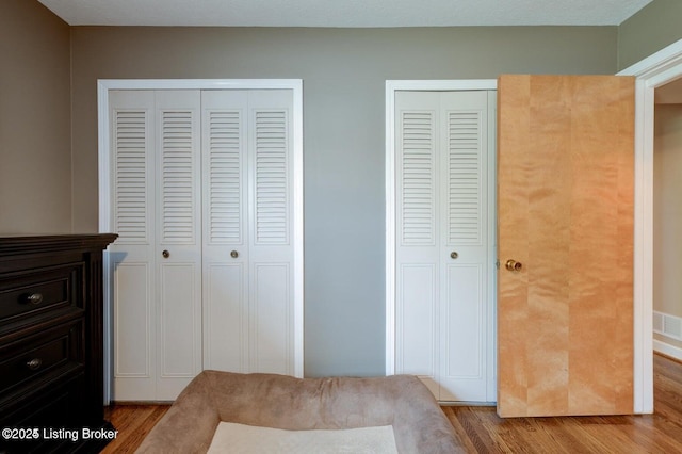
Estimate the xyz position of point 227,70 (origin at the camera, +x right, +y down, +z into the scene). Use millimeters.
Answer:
(-741, -1019, 2125)

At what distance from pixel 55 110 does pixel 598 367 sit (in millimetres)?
3691

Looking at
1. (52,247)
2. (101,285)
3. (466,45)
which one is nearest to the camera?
(52,247)

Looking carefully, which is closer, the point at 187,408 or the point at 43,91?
the point at 187,408

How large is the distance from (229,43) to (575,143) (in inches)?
89.4

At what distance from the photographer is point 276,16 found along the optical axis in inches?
79.1

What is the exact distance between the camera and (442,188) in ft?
6.99

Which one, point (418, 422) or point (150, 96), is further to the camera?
point (150, 96)

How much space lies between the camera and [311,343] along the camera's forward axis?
7.06ft

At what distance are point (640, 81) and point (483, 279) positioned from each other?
60.3 inches

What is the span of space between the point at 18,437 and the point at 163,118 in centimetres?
176

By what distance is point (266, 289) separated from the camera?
214 cm

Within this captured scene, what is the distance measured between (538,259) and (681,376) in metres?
1.85

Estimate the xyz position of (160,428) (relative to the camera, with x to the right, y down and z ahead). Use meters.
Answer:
(-0.80, 0.90, 1.45)

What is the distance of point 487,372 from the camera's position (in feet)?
6.95

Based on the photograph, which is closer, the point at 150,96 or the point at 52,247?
the point at 52,247

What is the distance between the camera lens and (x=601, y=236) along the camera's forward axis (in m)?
1.99

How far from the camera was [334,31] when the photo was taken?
212 cm

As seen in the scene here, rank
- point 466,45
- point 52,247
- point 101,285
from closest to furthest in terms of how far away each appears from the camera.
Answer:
point 52,247 → point 101,285 → point 466,45

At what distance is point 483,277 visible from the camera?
2.12m

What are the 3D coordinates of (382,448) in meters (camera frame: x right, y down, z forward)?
(0.20, 1.08, 1.59)

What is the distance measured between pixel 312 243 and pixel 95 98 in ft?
5.61

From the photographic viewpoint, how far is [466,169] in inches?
83.8
